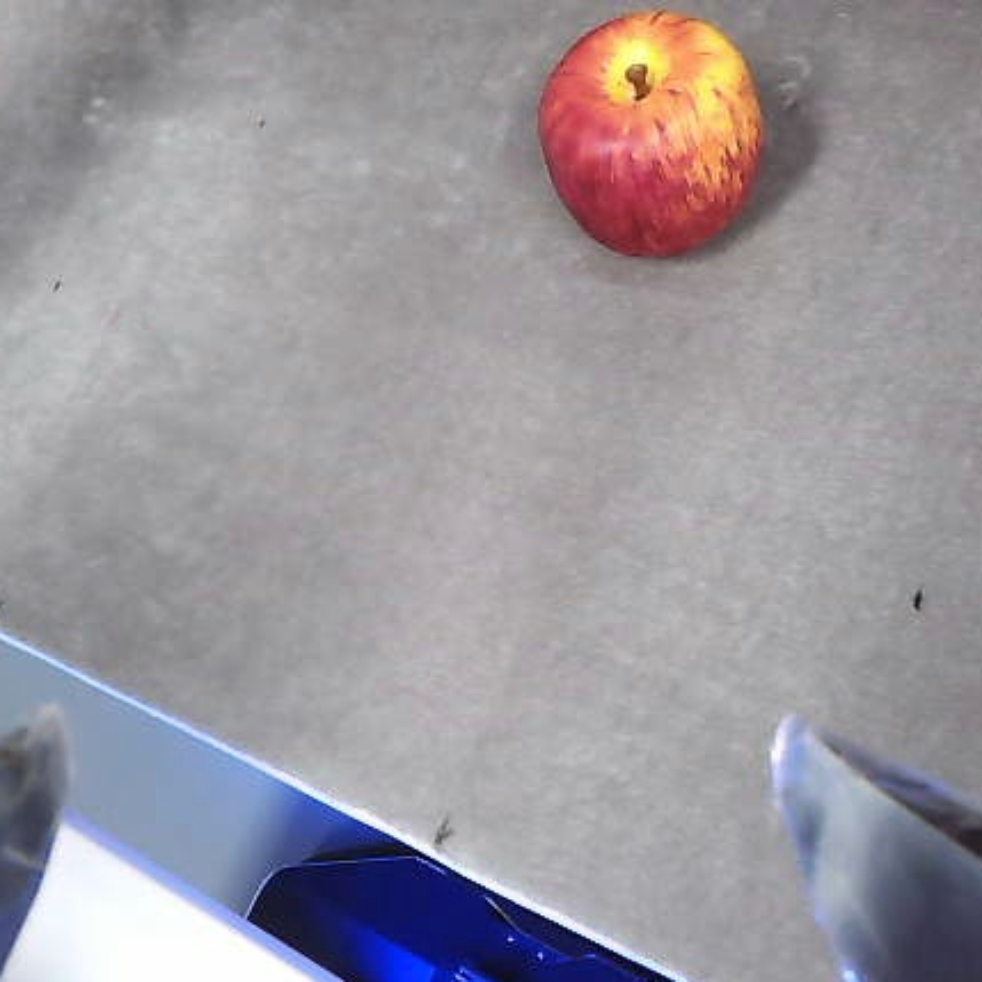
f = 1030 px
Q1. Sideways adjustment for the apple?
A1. 69 millimetres to the right

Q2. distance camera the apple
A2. 325 millimetres

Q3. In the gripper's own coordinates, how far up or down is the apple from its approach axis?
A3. 83 millimetres up

